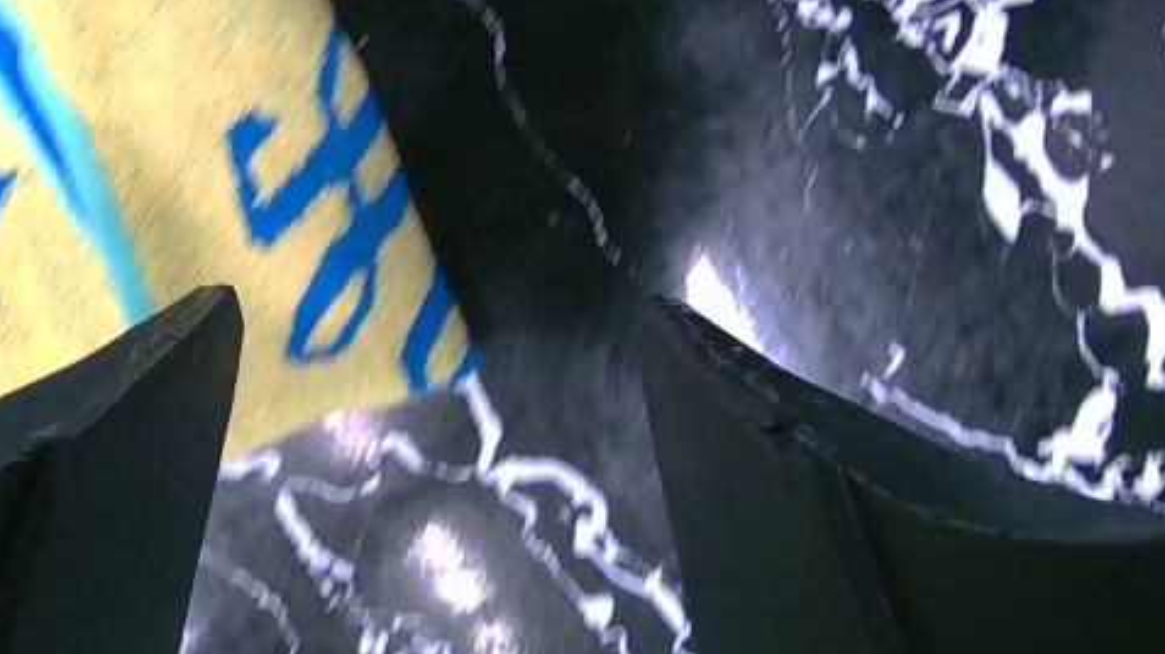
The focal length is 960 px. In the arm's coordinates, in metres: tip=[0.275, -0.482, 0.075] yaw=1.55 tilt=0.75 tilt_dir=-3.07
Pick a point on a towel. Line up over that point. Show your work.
Towel: pixel (74, 101)
Where the gripper would land: (461, 252)
Offset right in the picture ~ -0.078 m
Offset up in the picture ~ 0.032 m
Picture right, in the arm's axes = (cos(yaw), sin(yaw)) = (cos(1.55), sin(1.55)) = (0.021, 1.000)
Picture up, in the arm's axes = (-sin(yaw), cos(yaw)) = (-1.000, 0.021)
Move = offset right * picture right + offset up * picture up = -0.078 * (0.021, 1.000) + 0.032 * (-1.000, 0.021) = (-0.034, -0.077) m
New position = tip + move = (0.275, -0.482) + (-0.034, -0.077) = (0.241, -0.559) m
Length of the move = sqrt((-0.034)**2 + (-0.077)**2) = 0.084 m
Lined up before moving (within 0.02 m)? 0.084 >= 0.02, so no
